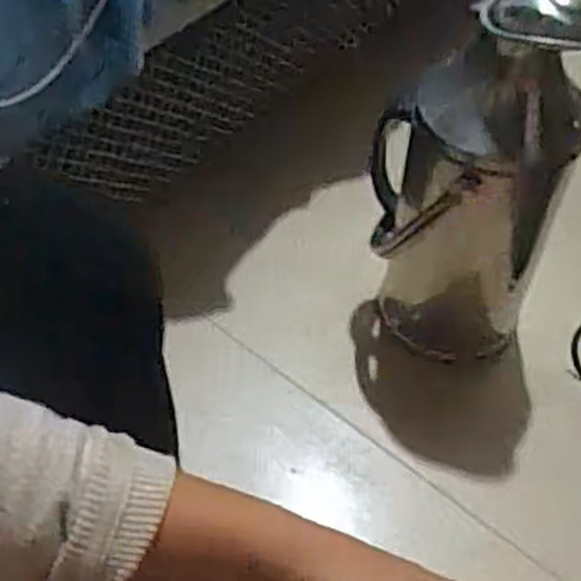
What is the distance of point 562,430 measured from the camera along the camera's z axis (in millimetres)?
858

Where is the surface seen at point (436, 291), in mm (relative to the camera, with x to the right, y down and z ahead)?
(164, 2, 943)

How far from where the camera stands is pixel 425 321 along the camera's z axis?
3.081 ft

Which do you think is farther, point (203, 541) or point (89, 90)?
point (89, 90)

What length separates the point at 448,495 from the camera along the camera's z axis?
834 millimetres

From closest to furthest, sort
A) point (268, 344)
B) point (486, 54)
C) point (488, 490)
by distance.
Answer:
1. point (486, 54)
2. point (488, 490)
3. point (268, 344)

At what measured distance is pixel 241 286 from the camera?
0.952 metres

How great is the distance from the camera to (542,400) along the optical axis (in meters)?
0.904

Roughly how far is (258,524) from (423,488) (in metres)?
0.523

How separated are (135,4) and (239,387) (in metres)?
0.400

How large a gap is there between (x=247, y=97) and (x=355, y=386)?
35.1 centimetres

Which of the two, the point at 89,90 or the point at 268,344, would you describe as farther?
the point at 268,344

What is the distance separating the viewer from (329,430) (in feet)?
2.885

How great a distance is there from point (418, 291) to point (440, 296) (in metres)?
0.025

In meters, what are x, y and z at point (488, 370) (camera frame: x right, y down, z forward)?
(0.214, 0.087, 0.906)

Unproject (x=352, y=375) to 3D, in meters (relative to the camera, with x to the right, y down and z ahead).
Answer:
(0.068, 0.093, 0.914)

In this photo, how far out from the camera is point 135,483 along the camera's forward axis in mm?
337

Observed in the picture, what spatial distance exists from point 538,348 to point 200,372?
0.375 meters

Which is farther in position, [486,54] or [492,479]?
[492,479]

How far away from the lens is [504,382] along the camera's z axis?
89.5cm

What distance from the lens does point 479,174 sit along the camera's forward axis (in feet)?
2.336

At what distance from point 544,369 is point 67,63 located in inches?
23.07

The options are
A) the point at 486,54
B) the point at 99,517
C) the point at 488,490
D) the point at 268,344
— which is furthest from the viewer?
the point at 268,344
